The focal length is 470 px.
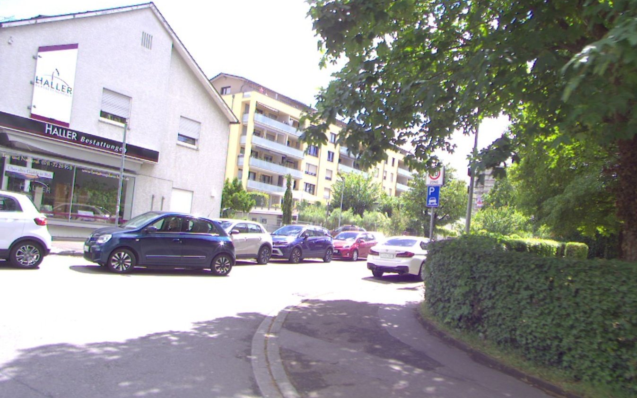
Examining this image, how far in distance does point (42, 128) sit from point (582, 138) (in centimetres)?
1754

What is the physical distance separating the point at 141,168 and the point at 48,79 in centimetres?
466

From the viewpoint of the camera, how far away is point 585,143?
4.22 m

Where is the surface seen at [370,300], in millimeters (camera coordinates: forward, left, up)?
(9745, -1120, -2089)

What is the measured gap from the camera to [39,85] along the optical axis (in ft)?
55.8

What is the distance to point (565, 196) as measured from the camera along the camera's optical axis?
13.1 m

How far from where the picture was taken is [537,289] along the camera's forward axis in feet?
16.9

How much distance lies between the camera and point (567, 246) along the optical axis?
22678 millimetres

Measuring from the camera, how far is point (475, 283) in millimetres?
6327

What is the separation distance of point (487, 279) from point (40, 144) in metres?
16.4

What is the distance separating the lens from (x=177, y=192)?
2207 centimetres

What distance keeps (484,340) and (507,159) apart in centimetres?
259

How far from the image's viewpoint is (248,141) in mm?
60302

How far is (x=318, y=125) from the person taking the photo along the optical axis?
22.6ft

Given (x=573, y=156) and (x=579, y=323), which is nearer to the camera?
(x=579, y=323)

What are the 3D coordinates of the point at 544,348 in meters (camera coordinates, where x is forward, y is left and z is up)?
(5.09, -2.59, -1.64)

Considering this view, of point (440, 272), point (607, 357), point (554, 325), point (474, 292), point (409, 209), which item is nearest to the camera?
point (607, 357)

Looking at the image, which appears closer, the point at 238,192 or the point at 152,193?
the point at 152,193

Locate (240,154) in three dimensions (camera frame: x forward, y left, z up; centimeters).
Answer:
(6208, 1005, 547)

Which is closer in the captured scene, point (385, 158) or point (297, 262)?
point (385, 158)

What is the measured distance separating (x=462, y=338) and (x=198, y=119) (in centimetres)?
1902

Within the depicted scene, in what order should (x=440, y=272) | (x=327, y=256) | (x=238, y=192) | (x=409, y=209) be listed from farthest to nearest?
(x=409, y=209)
(x=238, y=192)
(x=327, y=256)
(x=440, y=272)

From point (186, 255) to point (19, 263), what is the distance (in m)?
3.44
